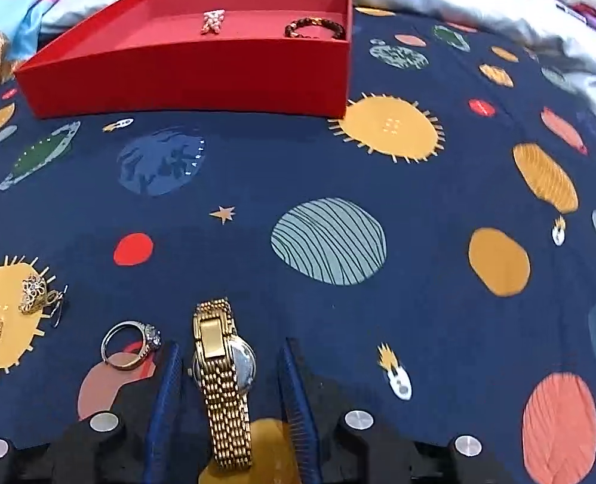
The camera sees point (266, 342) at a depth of 0.128 meters.
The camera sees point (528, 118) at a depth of 0.236 meters.
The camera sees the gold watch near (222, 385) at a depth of 0.101 meters.
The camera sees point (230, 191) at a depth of 0.176 meters.
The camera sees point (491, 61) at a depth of 0.303 meters.
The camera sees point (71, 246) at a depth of 0.154 meters.
